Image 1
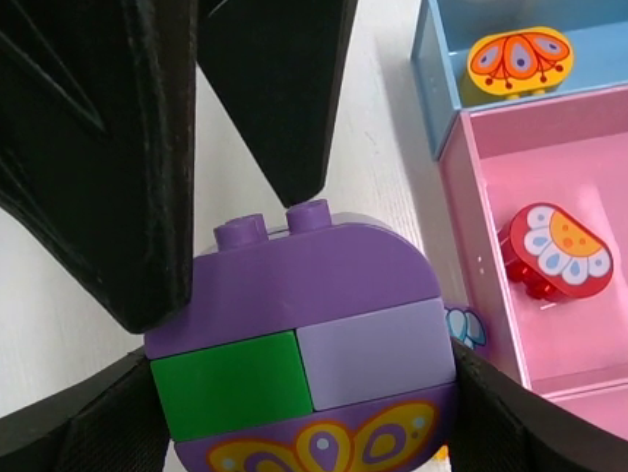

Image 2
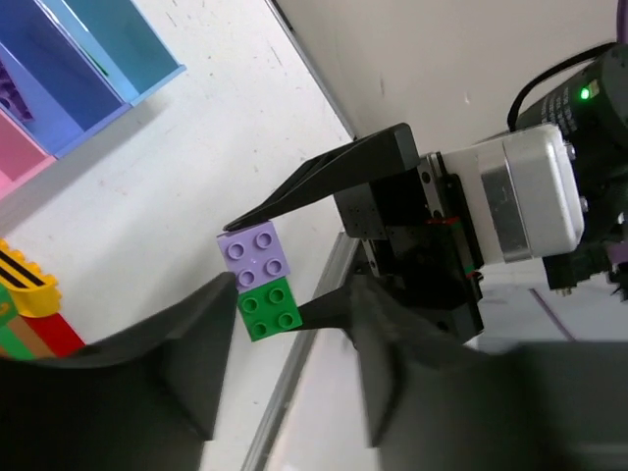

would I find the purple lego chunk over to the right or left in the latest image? left
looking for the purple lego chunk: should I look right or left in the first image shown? right
